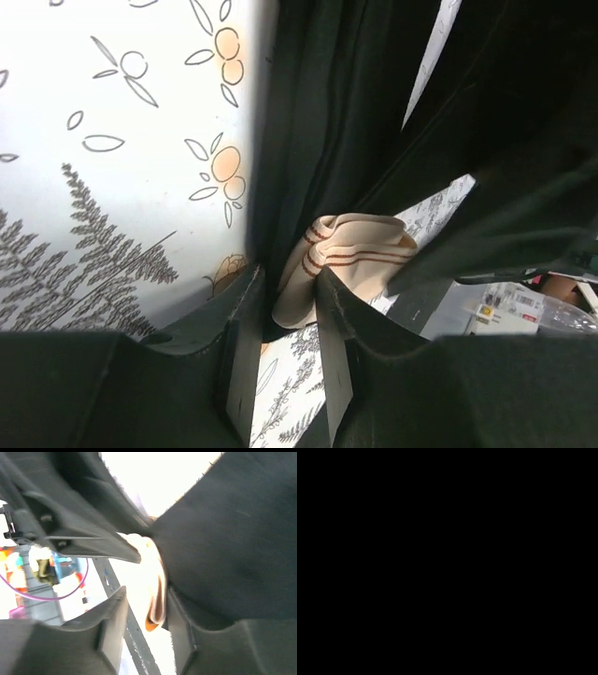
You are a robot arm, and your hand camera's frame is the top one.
> Need the left-right offset of the striped waistband located at (350, 245) wrt the fingertips. Use mm. Tell me briefly.
My estimate is 27 mm right.
> How far does the arm still need to advance before the fingertips are even with the striped waistband located at (350, 245) (mm)? Tell me briefly.
The striped waistband located at (350, 245) is 14 mm ahead.
